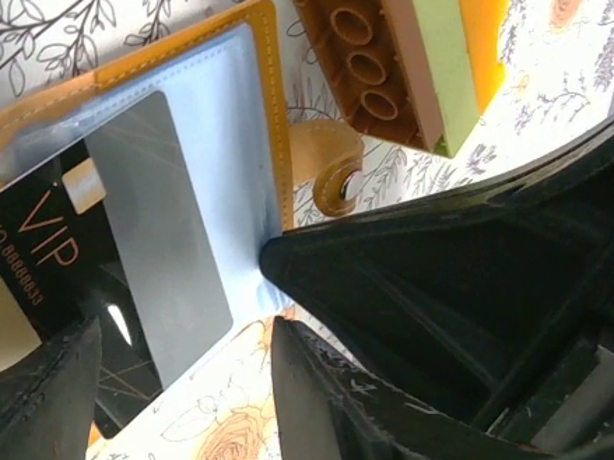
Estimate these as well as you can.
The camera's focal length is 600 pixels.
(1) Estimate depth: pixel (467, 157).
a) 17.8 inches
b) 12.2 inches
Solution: b) 12.2 inches
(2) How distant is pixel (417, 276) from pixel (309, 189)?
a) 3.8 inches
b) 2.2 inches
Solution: b) 2.2 inches
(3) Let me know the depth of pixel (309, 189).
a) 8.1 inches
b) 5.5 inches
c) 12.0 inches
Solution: a) 8.1 inches
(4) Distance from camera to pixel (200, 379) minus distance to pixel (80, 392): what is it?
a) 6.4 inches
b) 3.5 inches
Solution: b) 3.5 inches
